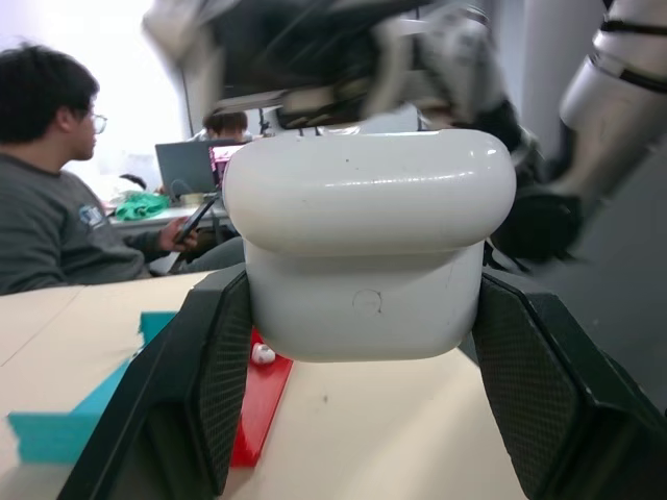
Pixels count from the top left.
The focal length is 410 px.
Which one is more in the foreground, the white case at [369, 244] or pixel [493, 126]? white case at [369, 244]
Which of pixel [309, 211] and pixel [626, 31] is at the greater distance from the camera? pixel [626, 31]
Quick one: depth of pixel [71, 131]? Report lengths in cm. 90.4
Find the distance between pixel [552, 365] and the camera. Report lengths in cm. 6.3
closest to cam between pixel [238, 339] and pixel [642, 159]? pixel [238, 339]
